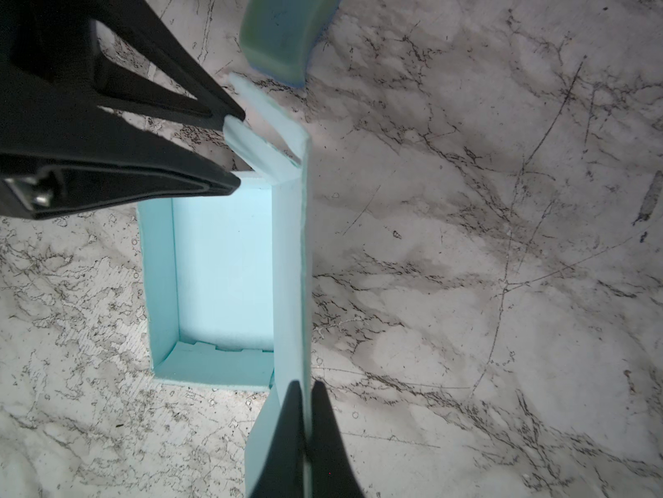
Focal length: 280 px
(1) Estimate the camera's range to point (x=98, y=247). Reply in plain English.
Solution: Looking through the camera, point (x=98, y=247) is about 26.1 cm away.
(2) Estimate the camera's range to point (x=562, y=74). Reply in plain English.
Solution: Looking through the camera, point (x=562, y=74) is about 25.1 cm away.
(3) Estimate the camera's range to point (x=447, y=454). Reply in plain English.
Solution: Looking through the camera, point (x=447, y=454) is about 25.3 cm away.
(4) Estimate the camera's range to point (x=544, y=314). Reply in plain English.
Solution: Looking through the camera, point (x=544, y=314) is about 25.2 cm away.
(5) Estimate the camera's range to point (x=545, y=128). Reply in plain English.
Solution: Looking through the camera, point (x=545, y=128) is about 25.1 cm away.
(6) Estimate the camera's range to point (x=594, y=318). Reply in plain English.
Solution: Looking through the camera, point (x=594, y=318) is about 25.1 cm away.
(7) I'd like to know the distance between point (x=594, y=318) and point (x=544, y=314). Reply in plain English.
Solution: From point (x=594, y=318) to point (x=544, y=314) it is 3.8 cm.
